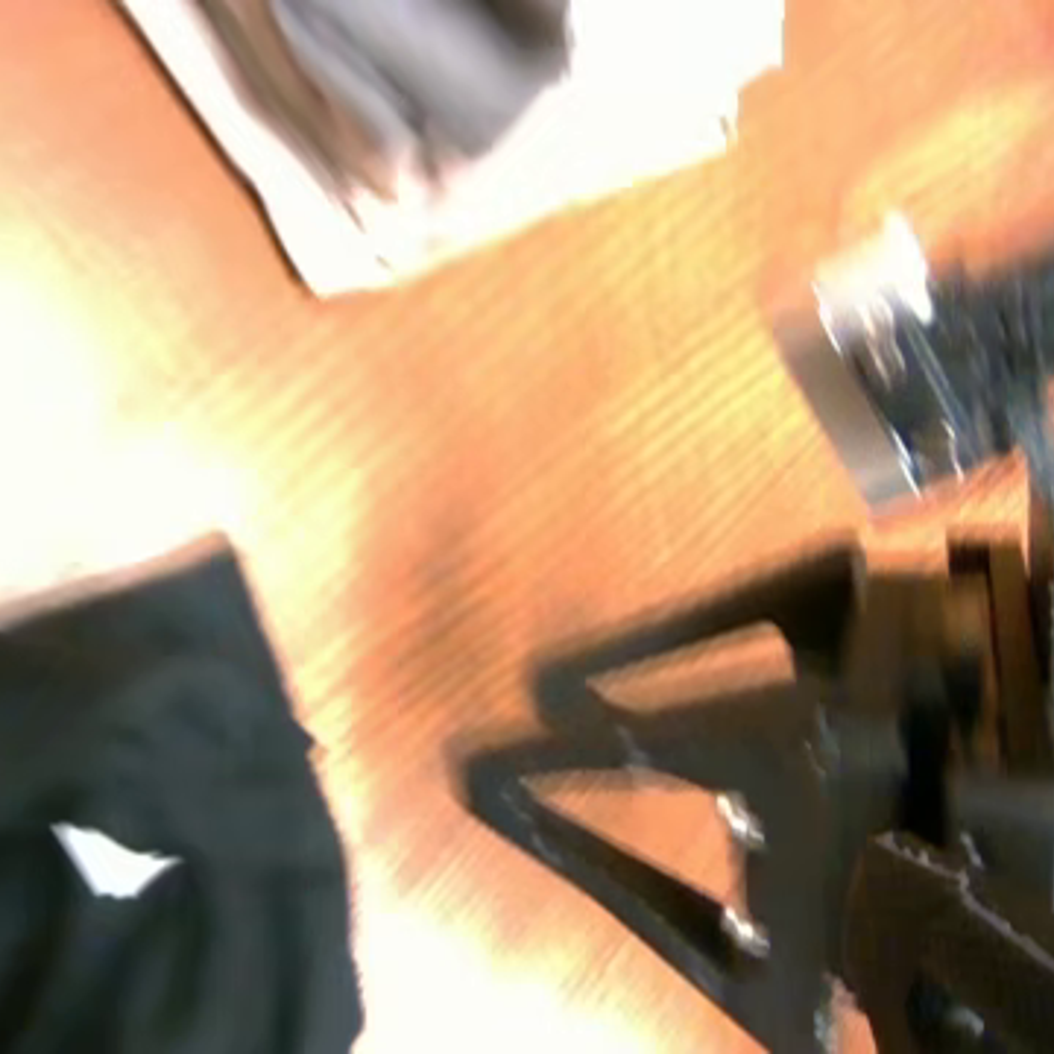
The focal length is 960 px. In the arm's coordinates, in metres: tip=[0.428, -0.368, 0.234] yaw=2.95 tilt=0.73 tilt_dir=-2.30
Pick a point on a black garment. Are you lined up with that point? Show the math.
Black garment: at (95, 718)
Where the gripper would land if lowered vertically: (102, 734)
Error right in the picture ≈ -0.003 m
Error up in the picture ≈ 0.006 m
Picture right, in the arm's axes = (cos(yaw), sin(yaw)) = (cos(2.95), sin(2.95)) = (-0.982, 0.190)
Picture up, in the arm's axes = (-sin(yaw), cos(yaw)) = (-0.190, -0.982)
Move = error right × picture right + error up × picture up = -0.003 × (-0.982, 0.190) + 0.006 × (-0.190, -0.982) = (0.002, -0.006) m
Target = tip + move = (0.428, -0.368) + (0.002, -0.006) = (0.430, -0.374) m
Length of the move = √(0.002² + (-0.006)²) = 0.006 m
Lined up (within 0.02 m)? 0.006 < 0.02, so yes
